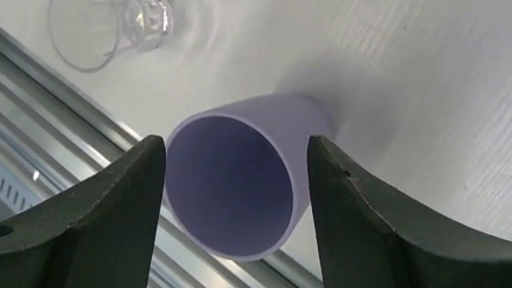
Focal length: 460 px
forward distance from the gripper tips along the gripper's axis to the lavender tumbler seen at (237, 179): 5.3 cm
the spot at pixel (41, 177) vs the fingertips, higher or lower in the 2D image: lower
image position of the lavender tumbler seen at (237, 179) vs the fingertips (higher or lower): lower
